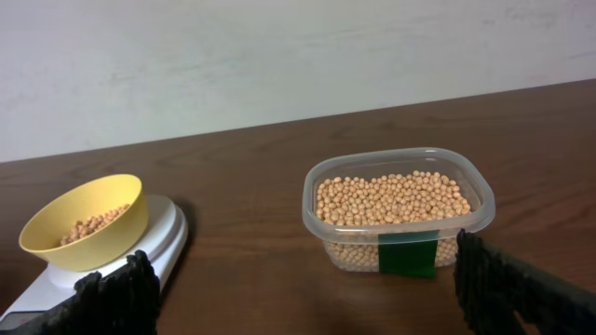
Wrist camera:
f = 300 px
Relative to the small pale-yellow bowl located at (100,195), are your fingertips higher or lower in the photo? Lower
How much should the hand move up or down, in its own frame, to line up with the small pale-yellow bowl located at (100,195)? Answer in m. Down: 0.117 meters
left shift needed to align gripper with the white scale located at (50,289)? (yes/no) Yes
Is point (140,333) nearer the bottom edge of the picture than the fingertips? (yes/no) Yes
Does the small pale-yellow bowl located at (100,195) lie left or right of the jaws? Left
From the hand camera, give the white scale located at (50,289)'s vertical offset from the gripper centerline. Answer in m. Down: 0.173 meters
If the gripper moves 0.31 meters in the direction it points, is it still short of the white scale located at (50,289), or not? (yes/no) No
